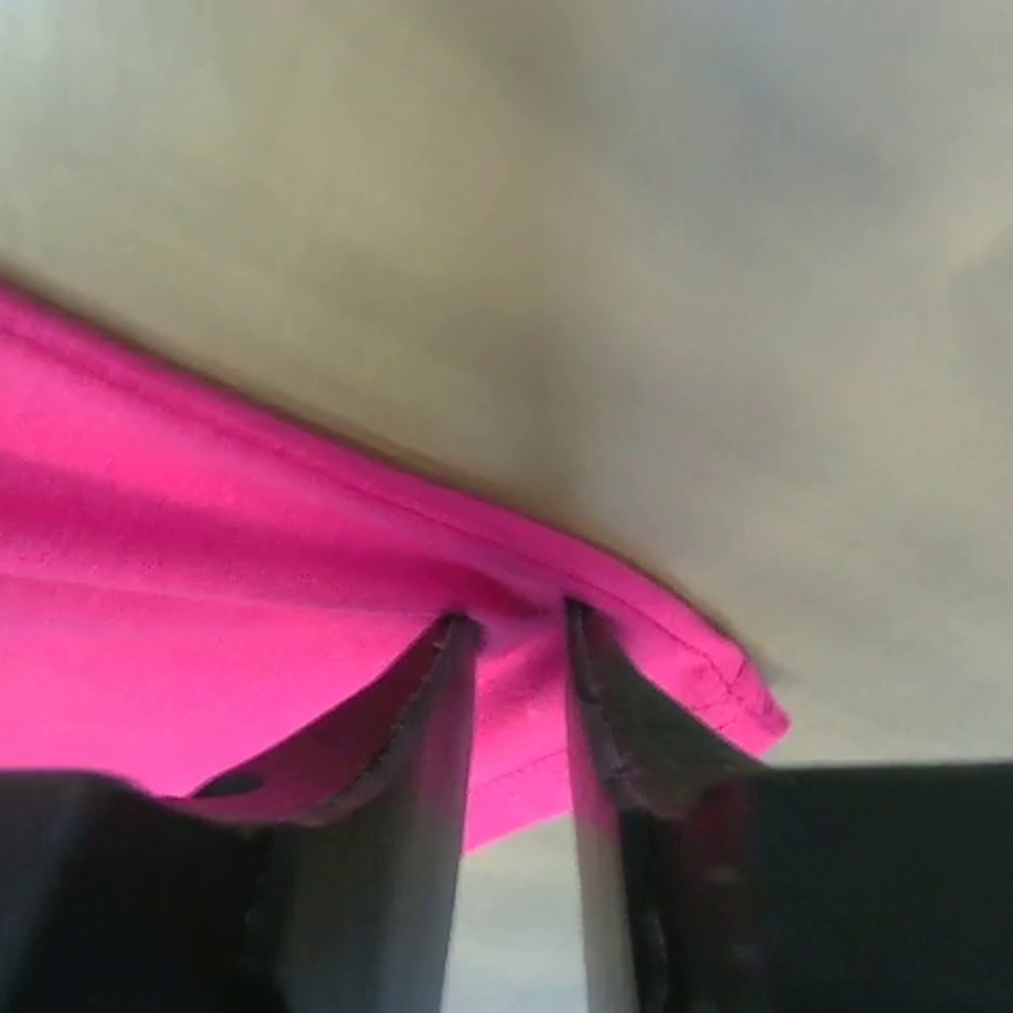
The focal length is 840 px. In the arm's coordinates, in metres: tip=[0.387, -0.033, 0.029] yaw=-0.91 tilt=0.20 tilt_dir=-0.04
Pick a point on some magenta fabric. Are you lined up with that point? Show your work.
Magenta fabric: pixel (131, 575)
Spot straight below the gripper: (516, 615)
Offset right in the picture: about -0.060 m
Offset up in the picture: about 0.021 m
Picture right, in the arm's axes = (cos(yaw), sin(yaw)) = (cos(-0.91), sin(-0.91)) = (0.614, -0.790)
Picture up, in the arm's axes = (-sin(yaw), cos(yaw)) = (0.790, 0.614)
Move = offset right * picture right + offset up * picture up = -0.060 * (0.614, -0.790) + 0.021 * (0.790, 0.614) = (-0.020, 0.060) m
New position = tip + move = (0.387, -0.033) + (-0.020, 0.060) = (0.367, 0.027) m
Distance to move = sqrt((-0.020)^2 + 0.060^2) = 0.063 m
Lined up (within 0.02 m)? 0.063 >= 0.02, so no
